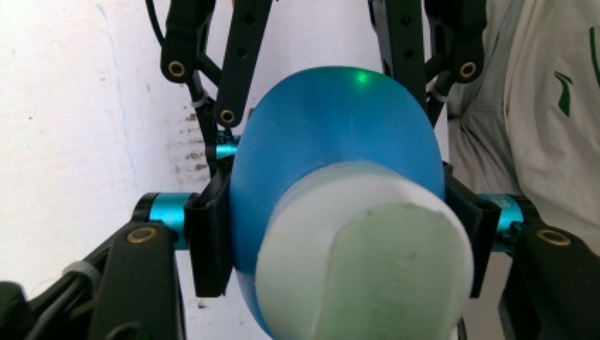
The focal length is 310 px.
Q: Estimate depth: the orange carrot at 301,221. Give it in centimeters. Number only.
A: Not in the image.
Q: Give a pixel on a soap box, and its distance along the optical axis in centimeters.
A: No soap box visible.
